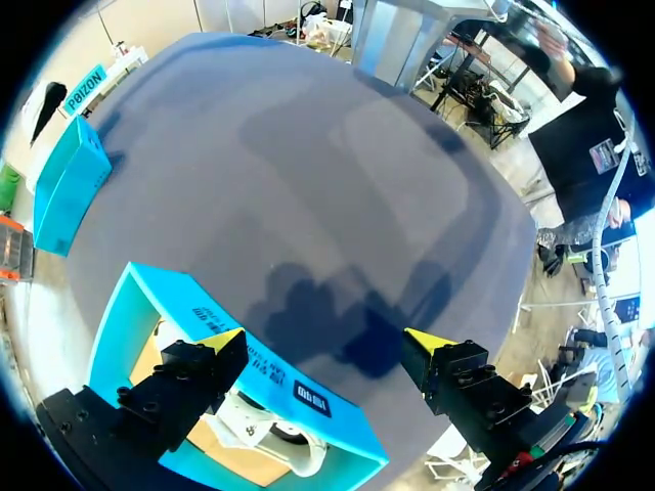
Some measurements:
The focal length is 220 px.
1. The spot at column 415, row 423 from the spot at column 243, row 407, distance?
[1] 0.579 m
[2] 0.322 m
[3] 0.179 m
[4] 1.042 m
2
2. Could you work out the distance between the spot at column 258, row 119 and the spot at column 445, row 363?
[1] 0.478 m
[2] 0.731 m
1
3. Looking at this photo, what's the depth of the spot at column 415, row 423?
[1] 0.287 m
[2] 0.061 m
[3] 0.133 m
1
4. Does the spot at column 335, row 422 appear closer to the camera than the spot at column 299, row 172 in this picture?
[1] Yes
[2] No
1
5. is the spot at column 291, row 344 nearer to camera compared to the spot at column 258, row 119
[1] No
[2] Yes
2
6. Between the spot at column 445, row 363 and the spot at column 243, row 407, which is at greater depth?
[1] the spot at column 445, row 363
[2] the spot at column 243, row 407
2
